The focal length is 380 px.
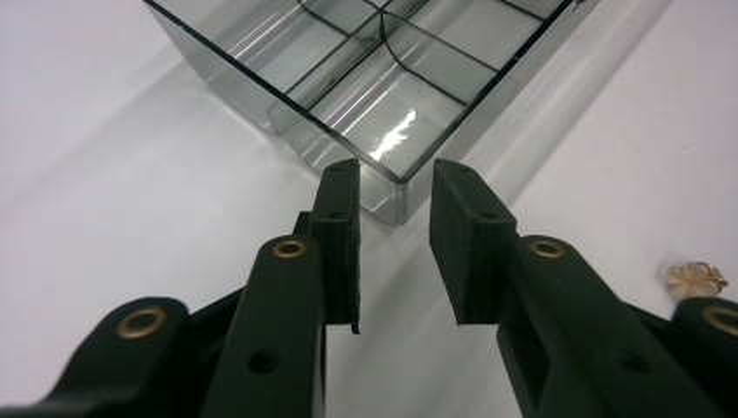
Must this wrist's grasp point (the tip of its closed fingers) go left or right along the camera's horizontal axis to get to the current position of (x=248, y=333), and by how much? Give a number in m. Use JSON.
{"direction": "left", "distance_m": 0.022}

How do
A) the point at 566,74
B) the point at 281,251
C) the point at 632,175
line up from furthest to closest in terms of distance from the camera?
the point at 566,74
the point at 632,175
the point at 281,251

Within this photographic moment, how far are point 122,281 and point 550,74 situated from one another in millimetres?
191

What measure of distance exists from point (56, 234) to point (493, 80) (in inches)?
6.88

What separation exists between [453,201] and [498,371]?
6.4 cm

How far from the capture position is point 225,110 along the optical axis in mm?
169

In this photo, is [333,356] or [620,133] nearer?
[333,356]

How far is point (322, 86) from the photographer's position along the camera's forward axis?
16.6 centimetres

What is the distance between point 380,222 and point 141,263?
0.303ft

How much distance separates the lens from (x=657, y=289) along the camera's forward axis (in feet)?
0.399

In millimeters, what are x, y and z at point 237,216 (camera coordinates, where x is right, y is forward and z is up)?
(-51, 147, -3)

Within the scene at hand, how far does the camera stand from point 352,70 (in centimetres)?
16.5

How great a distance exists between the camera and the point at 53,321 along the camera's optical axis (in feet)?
0.451

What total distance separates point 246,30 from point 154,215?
0.095 metres

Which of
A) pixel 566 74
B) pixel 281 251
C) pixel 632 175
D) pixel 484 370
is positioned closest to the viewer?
pixel 281 251

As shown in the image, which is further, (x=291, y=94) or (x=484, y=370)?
(x=291, y=94)

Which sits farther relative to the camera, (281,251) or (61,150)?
(61,150)

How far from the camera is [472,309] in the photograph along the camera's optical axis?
84mm

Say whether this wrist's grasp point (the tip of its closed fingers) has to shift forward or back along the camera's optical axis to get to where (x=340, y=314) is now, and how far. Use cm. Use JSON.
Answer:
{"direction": "back", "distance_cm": 2.5}

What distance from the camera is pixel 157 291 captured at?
138 millimetres

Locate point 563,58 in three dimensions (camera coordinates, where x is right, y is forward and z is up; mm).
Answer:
(84, 162, 65)

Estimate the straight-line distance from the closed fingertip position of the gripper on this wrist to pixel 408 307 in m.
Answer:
0.043

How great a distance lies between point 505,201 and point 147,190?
0.471ft

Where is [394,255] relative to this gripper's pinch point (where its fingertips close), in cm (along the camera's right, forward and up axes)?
(0.4, 2.8, -2.1)

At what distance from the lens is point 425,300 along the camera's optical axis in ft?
0.420

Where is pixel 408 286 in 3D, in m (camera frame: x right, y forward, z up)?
(0.013, 0.130, -0.027)

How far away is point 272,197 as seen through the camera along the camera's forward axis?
0.149 m
